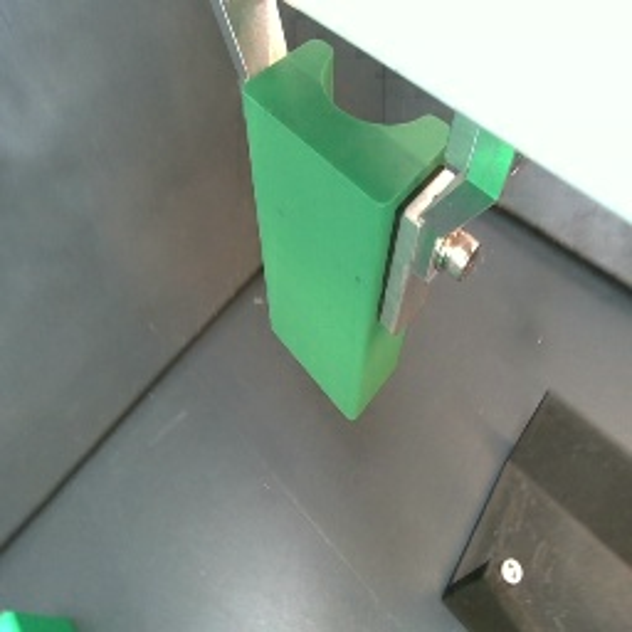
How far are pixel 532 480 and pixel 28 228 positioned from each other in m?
0.330

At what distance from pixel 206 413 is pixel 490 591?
0.190 meters

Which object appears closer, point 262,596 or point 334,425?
point 262,596

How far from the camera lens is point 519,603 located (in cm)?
15.9

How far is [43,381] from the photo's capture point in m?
0.242

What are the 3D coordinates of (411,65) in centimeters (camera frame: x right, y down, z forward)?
(2.1, -3.8, 7.7)

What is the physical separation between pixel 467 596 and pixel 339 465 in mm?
94

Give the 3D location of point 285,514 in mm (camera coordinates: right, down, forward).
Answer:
(-15, 92, 241)

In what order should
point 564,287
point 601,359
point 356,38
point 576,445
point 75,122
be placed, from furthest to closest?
point 564,287
point 601,359
point 75,122
point 576,445
point 356,38

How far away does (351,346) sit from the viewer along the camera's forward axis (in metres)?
0.153

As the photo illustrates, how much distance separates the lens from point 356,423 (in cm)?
26.4

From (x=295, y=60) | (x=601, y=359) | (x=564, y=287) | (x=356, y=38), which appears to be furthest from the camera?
(x=564, y=287)

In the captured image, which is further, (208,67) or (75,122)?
(208,67)

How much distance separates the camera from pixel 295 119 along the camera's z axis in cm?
12.4

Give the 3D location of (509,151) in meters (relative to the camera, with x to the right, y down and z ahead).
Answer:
(0.046, -0.029, 0.087)

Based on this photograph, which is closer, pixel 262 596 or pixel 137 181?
pixel 262 596

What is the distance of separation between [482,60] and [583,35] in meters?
0.015

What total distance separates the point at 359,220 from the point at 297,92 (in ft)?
0.145

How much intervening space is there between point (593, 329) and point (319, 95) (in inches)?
10.47

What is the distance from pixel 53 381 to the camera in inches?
9.64

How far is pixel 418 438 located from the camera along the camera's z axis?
0.257m

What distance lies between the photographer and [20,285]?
0.234 m

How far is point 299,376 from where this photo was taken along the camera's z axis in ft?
0.923
